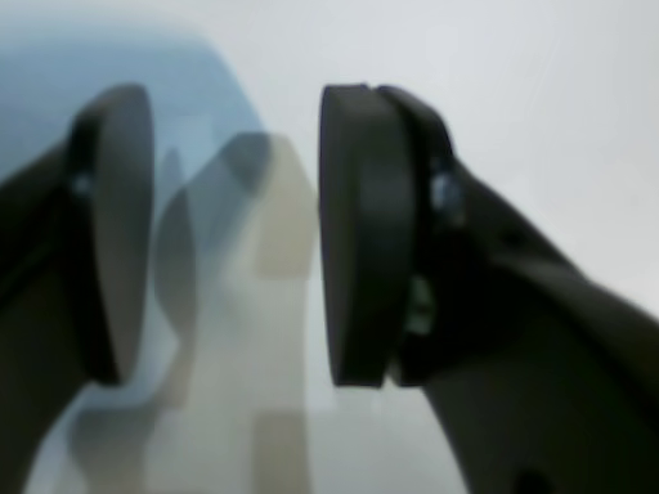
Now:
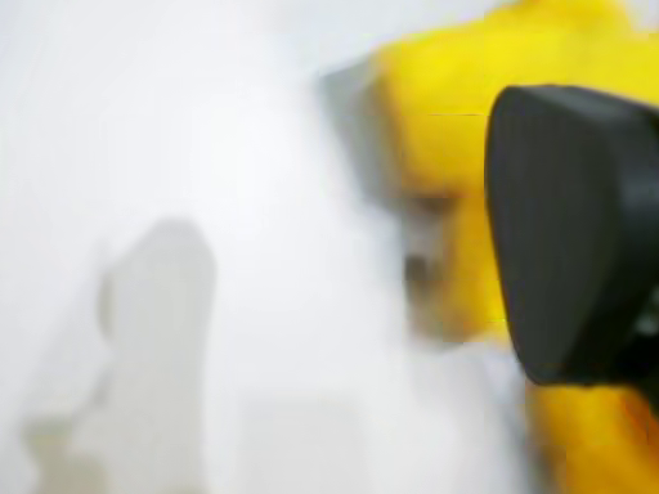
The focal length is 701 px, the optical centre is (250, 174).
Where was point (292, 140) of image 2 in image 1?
out of view
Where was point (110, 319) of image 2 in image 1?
out of view
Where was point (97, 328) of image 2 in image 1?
out of view
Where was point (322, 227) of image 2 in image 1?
out of view
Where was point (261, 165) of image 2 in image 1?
out of view
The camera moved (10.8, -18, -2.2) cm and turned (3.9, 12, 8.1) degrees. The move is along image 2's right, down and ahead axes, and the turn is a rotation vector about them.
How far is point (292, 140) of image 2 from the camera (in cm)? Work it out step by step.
Same point in image 1: out of view, so can't triangulate
Estimated depth: about 22.2 cm
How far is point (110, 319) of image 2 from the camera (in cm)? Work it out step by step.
Same point in image 1: out of view, so can't triangulate
Estimated depth: about 20.5 cm
